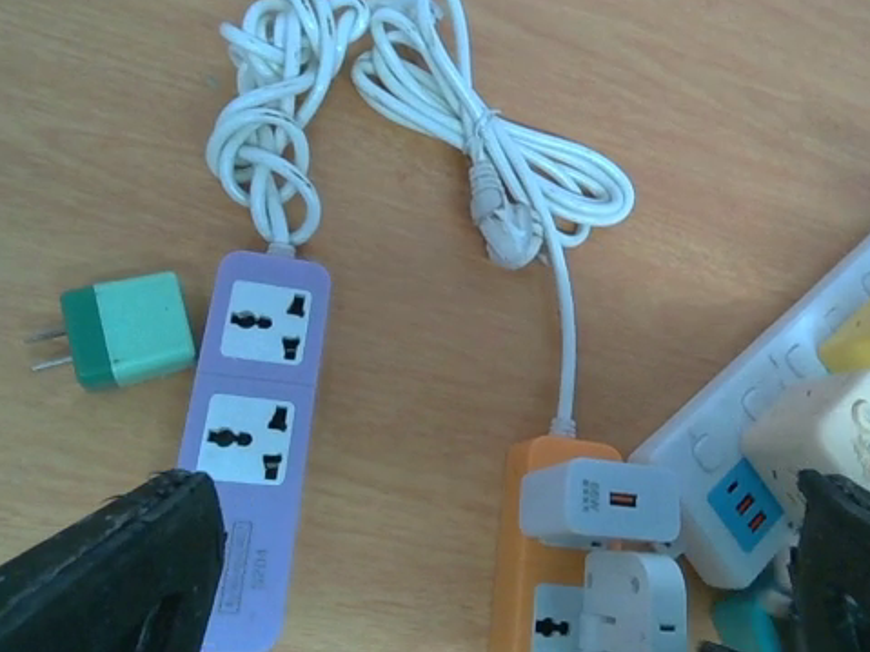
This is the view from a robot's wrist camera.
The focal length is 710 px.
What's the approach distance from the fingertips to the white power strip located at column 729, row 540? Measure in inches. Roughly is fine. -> Around 7 in forward.
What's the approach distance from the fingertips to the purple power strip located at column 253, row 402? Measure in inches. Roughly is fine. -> Around 6 in forward.
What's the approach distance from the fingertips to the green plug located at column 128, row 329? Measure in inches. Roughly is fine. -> Around 7 in forward.
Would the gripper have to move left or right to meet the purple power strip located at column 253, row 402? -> Left, I think.
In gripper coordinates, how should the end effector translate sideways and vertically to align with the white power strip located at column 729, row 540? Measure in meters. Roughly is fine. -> The in-plane displacement from the gripper axis to the white power strip located at column 729, row 540 amounts to 0.11 m right and 0.20 m down.
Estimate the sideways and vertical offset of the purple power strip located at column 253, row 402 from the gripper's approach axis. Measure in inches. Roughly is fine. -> It's 4 in left and 4 in down in the gripper's frame.
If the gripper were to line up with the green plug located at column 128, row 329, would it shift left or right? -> It's left for the green plug located at column 128, row 329.
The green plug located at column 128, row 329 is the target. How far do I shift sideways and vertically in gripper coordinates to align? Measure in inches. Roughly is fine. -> In the gripper frame, pointing the fingers straight at the green plug located at column 128, row 329 calls for a shift of 6 in left and 3 in down.
